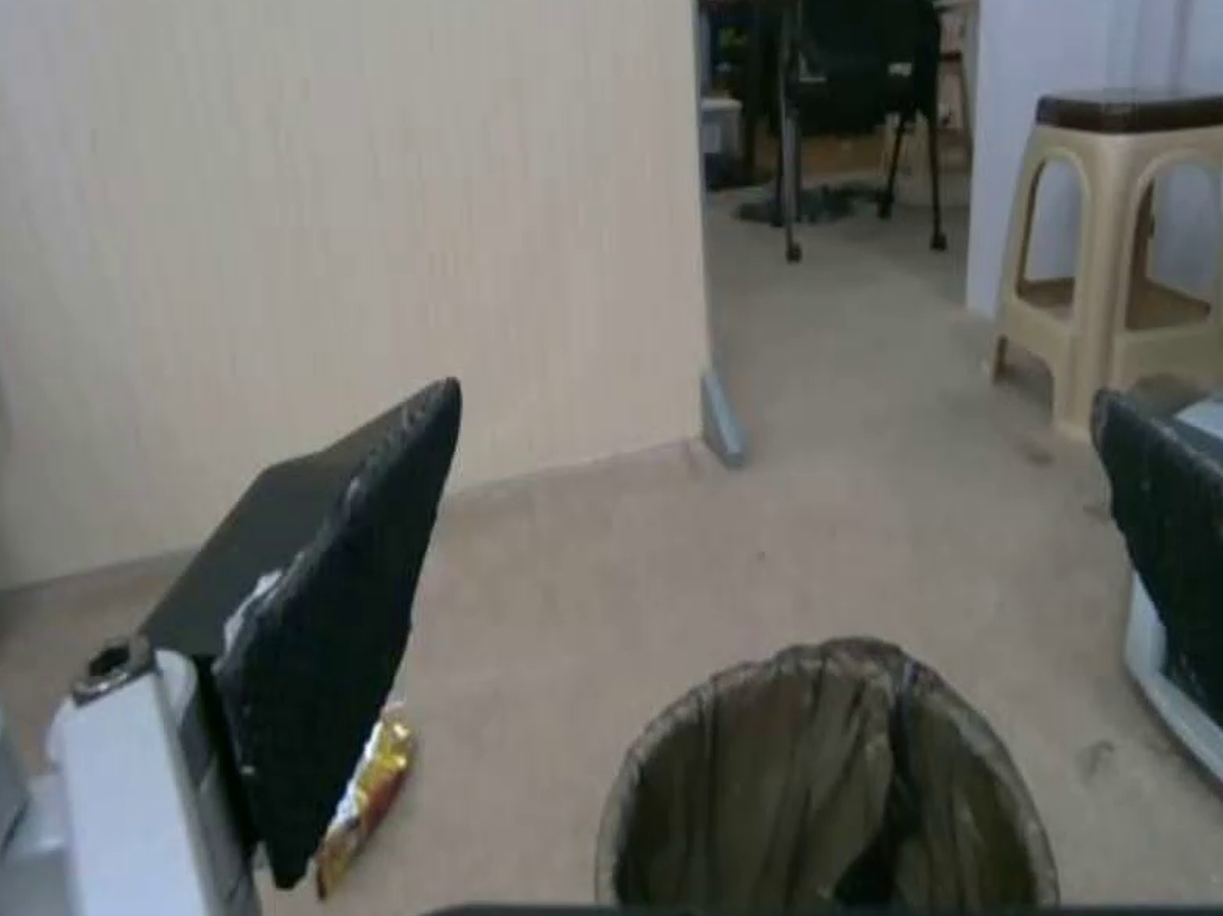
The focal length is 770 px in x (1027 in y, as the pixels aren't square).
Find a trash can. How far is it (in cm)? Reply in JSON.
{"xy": [824, 776], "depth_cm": 55.7}
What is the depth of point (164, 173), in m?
1.16
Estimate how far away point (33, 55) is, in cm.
107.9
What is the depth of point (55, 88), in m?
1.09
